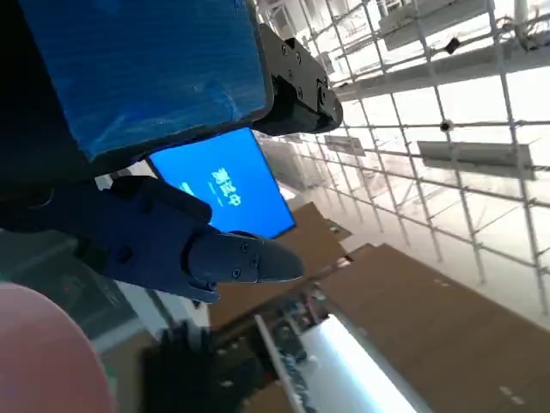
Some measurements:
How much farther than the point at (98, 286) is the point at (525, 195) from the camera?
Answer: Roughly 1.51 m
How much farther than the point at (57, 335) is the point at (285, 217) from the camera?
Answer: Roughly 1.07 m
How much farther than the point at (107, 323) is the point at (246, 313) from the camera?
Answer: Roughly 2.22 m
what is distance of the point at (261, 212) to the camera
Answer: Roughly 1.35 m
